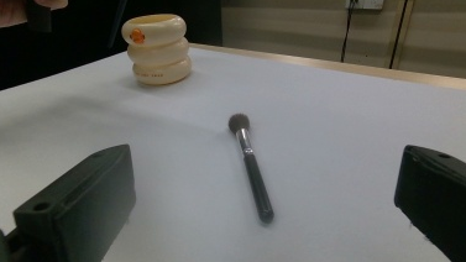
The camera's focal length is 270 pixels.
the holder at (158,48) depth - 0.420 meters.
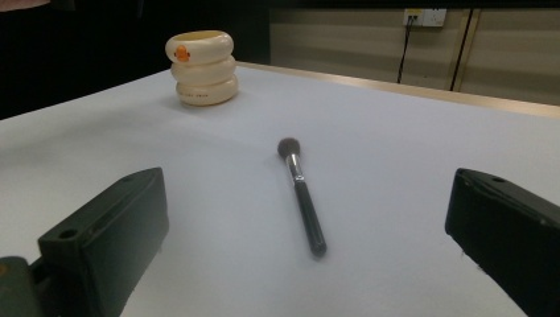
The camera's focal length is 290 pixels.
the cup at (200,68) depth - 0.421 meters.
